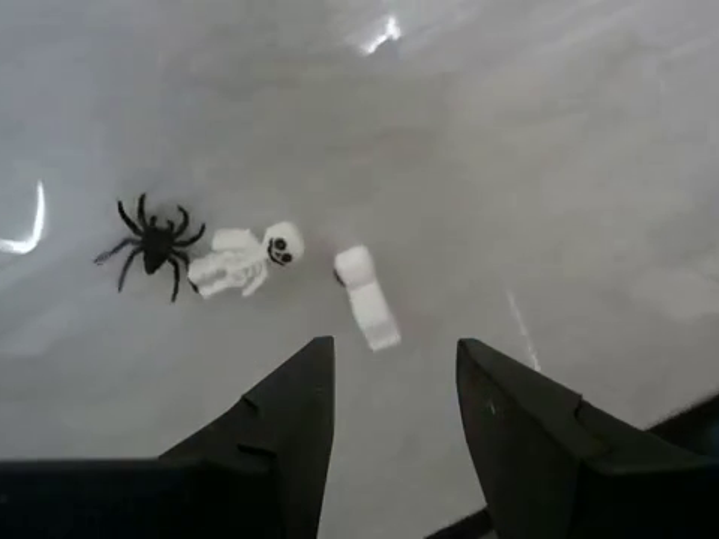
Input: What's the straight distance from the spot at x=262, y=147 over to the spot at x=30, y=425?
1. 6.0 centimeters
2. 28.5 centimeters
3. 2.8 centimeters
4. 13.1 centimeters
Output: 4
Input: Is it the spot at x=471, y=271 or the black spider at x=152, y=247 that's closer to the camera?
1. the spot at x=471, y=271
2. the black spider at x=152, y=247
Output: 2
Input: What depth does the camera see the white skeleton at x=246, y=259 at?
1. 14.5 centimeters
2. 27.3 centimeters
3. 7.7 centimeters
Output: 1
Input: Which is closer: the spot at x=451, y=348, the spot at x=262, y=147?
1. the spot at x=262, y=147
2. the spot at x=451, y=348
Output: 1
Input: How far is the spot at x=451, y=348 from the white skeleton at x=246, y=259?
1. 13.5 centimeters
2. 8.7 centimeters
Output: 2
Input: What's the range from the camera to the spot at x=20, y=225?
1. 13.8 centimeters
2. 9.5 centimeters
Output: 1
